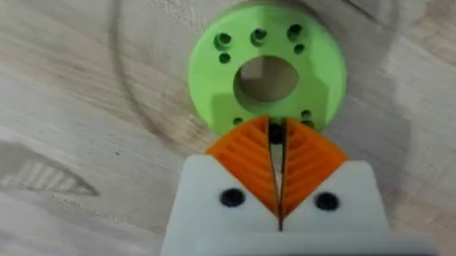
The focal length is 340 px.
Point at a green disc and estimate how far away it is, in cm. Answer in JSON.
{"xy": [263, 29], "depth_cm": 17.8}
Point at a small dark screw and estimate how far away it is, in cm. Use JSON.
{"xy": [233, 196], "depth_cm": 13.9}
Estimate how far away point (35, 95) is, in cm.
21.7
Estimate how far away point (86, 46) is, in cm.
20.1
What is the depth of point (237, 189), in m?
0.142
